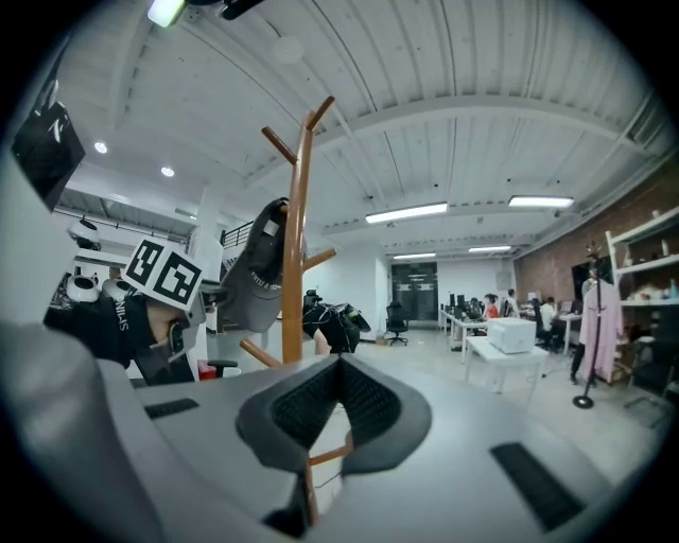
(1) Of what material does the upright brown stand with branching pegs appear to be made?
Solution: The stand appears to be made of wood.
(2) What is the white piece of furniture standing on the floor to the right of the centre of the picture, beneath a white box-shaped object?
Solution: A white table
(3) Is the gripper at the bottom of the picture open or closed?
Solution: The gripper appears to be open, with a gap between its two dark textured fingers.
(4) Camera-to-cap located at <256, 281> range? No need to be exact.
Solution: 0.3 metres
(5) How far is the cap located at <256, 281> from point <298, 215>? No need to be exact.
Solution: 0.2 metres
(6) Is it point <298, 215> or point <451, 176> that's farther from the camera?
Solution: point <451, 176>
